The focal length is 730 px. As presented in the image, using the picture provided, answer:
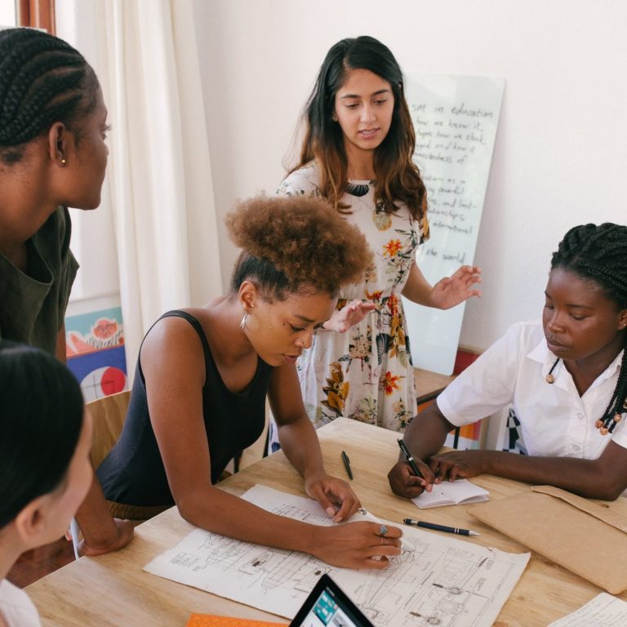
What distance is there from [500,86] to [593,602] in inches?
76.8

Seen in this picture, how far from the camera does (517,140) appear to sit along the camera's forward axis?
2.64 meters

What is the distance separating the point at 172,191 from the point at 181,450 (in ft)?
6.29

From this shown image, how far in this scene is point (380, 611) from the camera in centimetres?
110

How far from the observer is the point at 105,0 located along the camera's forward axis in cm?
289

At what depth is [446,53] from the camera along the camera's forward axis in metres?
2.74

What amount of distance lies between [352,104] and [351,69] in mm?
103

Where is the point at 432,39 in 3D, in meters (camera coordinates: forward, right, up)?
(2.76, 0.45, 1.04)

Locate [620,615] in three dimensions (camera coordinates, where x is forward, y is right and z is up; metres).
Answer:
(1.13, 0.47, -0.47)

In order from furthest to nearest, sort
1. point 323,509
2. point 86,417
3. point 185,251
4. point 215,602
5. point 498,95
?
point 185,251
point 498,95
point 323,509
point 215,602
point 86,417

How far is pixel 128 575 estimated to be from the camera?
1.16 meters

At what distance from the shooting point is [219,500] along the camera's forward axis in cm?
131

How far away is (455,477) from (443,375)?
1324 millimetres

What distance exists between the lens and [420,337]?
2926mm

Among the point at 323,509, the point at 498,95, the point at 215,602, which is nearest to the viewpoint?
the point at 215,602

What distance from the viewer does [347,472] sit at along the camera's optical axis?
5.18 feet

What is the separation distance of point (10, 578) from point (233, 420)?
134 cm

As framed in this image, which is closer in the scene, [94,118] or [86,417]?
[86,417]

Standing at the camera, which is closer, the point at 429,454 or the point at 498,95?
the point at 429,454

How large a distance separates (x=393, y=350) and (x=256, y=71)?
1689mm

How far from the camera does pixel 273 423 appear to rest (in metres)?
2.05

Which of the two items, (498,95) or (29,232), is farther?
(498,95)

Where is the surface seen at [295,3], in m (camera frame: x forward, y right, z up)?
(3.12, -0.08, 1.33)
